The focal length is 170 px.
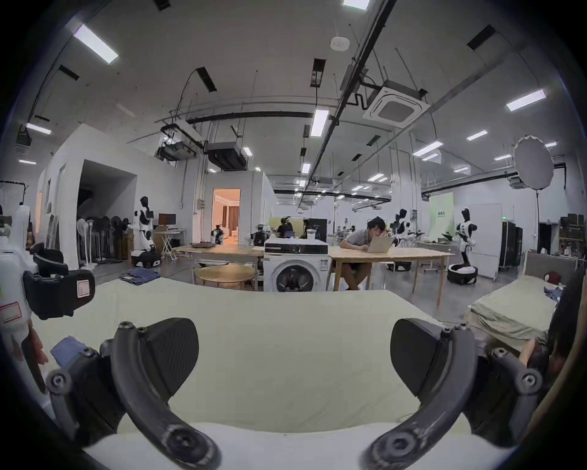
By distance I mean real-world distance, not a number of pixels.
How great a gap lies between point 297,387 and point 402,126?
4358 millimetres

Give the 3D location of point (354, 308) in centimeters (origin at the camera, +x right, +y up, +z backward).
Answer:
(32.9, -39.7, -85.4)

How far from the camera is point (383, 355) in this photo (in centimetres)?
45.2

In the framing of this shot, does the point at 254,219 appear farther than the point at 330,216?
No

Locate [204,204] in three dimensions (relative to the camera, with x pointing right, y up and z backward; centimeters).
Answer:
(-344.0, 115.9, -607.4)

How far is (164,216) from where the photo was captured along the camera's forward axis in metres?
4.430

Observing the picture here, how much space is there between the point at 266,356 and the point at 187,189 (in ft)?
21.548

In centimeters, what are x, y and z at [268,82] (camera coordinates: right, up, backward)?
(-73.2, 448.2, -379.2)

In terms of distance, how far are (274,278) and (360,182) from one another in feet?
26.282

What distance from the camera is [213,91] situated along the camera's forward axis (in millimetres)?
3883

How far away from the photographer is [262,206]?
6706 mm

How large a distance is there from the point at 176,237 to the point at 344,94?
620.2cm

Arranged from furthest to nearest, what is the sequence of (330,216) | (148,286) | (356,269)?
1. (330,216)
2. (356,269)
3. (148,286)

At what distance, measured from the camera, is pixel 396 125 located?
2832mm

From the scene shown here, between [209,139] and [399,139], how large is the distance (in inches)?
297.93

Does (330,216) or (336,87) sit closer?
(336,87)

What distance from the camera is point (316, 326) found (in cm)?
68.5

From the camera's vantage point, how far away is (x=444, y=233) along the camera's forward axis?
11.726ft

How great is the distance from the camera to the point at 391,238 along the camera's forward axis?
5.643 feet

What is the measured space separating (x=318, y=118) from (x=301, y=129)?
3759mm

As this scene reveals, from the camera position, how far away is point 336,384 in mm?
348

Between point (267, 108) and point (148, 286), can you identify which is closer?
point (148, 286)

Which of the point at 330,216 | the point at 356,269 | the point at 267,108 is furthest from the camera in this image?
the point at 330,216
